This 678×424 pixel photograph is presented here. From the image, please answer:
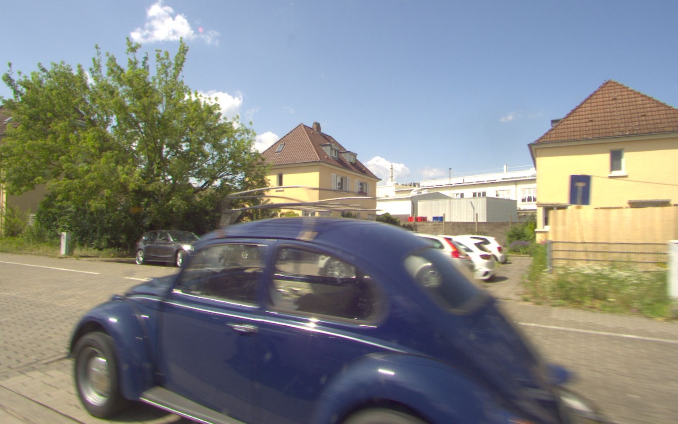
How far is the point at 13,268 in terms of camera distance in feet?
36.3

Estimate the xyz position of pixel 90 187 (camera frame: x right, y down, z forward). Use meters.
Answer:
(-10.15, -0.96, 15.66)

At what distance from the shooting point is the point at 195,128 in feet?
55.4

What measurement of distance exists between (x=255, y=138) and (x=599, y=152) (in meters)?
18.8

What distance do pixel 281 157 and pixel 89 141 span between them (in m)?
18.9

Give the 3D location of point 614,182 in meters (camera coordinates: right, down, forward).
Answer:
(14.83, -1.52, 21.71)

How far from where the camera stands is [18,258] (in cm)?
1401

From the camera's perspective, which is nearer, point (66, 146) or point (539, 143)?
point (66, 146)

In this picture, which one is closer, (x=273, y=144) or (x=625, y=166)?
(x=625, y=166)

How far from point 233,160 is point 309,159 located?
12.0 meters

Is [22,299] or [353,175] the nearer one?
[22,299]

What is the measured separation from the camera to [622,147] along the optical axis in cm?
2164

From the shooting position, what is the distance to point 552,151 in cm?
2320

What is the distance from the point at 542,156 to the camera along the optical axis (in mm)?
23415

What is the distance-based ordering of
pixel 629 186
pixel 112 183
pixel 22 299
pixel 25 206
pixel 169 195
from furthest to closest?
1. pixel 25 206
2. pixel 629 186
3. pixel 169 195
4. pixel 112 183
5. pixel 22 299

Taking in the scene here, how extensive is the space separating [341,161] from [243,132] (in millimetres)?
15890

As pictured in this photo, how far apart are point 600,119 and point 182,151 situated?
74.6 ft

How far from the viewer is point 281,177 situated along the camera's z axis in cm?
3692

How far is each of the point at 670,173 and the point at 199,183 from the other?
24.4m

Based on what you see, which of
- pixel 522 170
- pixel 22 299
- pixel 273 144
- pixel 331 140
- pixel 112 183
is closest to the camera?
pixel 22 299

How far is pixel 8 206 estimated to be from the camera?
2277cm

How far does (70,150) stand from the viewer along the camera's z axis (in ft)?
56.3

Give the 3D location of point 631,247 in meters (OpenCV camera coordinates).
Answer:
(6.69, 0.78, 9.20)
